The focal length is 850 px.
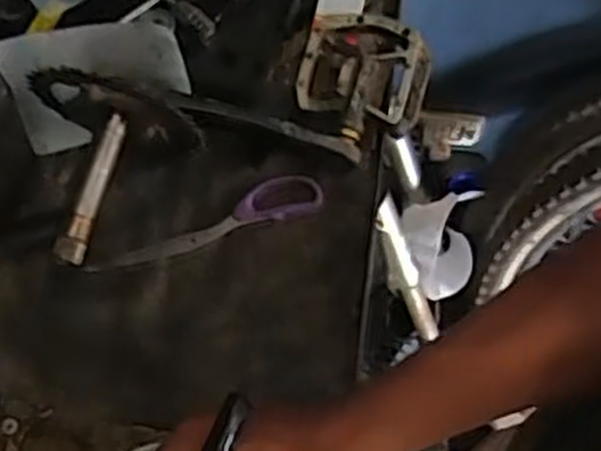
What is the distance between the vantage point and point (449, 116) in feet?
4.379

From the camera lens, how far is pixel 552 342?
16.74 inches

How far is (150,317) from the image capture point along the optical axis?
620mm

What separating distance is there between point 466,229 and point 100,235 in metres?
0.668

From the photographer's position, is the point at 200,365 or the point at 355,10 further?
the point at 355,10

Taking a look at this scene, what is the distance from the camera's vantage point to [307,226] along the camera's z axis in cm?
66.6

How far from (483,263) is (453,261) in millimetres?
42

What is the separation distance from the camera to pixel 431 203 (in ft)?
3.974

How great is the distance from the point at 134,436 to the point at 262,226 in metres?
0.186

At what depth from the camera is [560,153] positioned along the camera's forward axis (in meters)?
1.117

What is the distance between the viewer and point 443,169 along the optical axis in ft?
4.600

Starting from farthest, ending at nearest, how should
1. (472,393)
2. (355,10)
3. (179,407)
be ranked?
(355,10) → (179,407) → (472,393)

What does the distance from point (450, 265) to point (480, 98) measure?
262 mm

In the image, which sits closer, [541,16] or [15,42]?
[15,42]

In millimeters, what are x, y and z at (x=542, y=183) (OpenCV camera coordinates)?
(320, -55, 1134)

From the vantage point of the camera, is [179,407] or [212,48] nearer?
[179,407]

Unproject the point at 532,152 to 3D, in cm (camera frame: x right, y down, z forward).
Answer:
(30.6, -9.7, 113.1)

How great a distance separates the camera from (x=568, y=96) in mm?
1261

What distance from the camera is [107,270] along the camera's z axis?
2.144 feet

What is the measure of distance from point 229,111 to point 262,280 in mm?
133

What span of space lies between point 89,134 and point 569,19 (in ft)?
2.331

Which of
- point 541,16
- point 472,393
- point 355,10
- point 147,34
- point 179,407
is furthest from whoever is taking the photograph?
point 541,16

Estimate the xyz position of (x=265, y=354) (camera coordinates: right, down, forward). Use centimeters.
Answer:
(-2.5, 9.5, 62.0)
